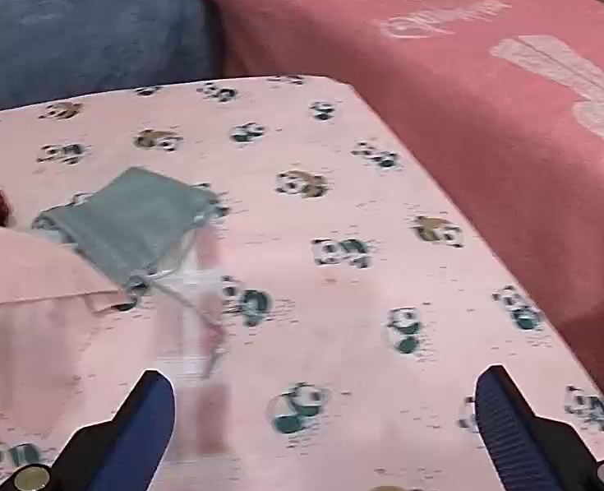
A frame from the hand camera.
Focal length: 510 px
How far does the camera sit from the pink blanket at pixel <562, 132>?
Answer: 15.7 in
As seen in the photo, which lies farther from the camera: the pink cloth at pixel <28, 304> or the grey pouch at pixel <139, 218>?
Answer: The grey pouch
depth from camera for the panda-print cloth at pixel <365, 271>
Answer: 12.1 in
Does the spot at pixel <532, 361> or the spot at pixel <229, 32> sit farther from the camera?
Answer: The spot at pixel <229, 32>
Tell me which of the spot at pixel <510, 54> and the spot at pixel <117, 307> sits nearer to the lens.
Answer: The spot at pixel <117, 307>
